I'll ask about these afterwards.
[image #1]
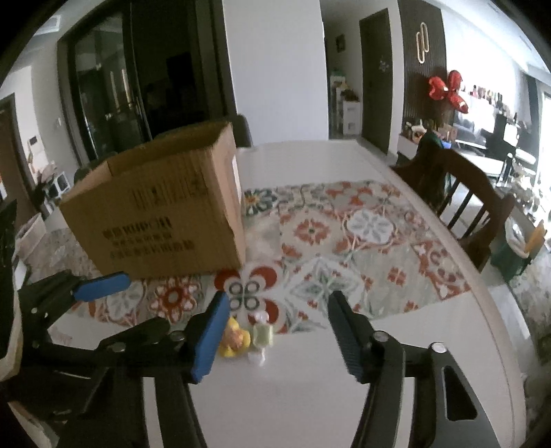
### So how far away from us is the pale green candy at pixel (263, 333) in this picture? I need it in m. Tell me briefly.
The pale green candy at pixel (263, 333) sits about 0.182m away.

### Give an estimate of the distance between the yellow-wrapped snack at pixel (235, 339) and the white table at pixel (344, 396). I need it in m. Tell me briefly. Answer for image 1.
Roughly 0.110m in a straight line.

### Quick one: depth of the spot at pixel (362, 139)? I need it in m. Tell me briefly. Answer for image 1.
Somewhere near 2.948m.

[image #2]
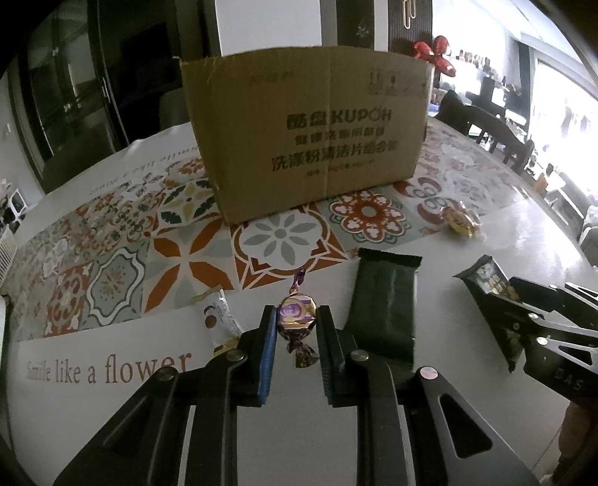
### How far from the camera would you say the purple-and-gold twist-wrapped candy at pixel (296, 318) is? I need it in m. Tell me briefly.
Roughly 0.113m.

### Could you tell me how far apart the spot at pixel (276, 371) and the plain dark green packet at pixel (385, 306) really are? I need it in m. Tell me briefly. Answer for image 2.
It's about 0.081m.

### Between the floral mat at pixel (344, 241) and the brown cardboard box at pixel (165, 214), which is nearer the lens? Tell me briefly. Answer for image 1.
The closer one is the brown cardboard box.

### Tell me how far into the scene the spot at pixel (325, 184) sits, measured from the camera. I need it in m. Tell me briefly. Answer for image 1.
About 0.397m from the camera.

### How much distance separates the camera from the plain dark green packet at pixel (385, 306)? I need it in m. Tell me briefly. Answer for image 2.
Depth: 0.142m.

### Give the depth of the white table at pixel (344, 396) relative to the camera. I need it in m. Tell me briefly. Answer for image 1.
It's 0.137m away.

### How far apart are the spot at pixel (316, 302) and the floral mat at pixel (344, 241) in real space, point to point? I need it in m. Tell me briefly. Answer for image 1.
approx 0.102m

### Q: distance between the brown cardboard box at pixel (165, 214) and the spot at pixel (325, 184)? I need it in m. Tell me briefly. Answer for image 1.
Estimated: 0.302m.

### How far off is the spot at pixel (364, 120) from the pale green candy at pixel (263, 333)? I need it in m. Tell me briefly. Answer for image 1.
Somewhere around 3.572m.

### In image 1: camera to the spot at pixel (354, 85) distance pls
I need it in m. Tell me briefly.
That's 2.708m.

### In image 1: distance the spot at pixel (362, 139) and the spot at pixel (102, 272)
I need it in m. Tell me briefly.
Estimated: 3.541m.

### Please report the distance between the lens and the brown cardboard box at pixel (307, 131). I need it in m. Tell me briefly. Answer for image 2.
It's roughly 0.163m from the lens.

